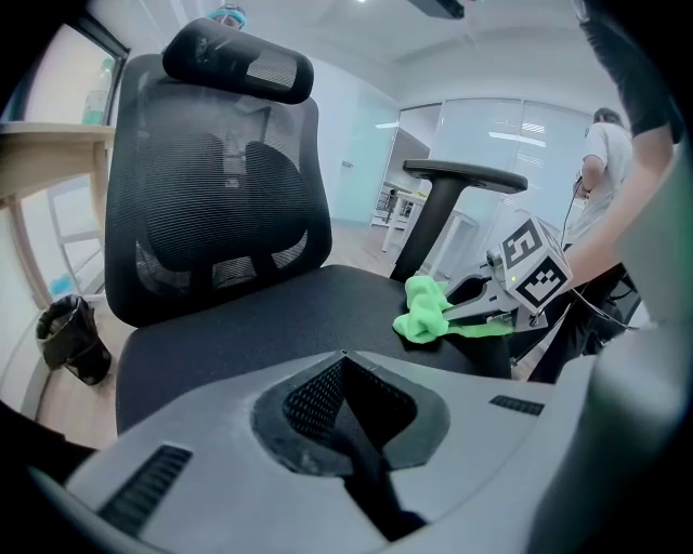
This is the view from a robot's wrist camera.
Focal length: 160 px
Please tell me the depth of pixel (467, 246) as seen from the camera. 177.1 cm
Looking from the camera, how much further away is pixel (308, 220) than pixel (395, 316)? 9.5 cm
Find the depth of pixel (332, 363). 9.3 cm
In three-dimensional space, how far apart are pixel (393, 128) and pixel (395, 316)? 350.0 cm
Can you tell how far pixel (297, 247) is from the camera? 36.1 cm
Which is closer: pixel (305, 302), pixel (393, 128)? pixel (305, 302)
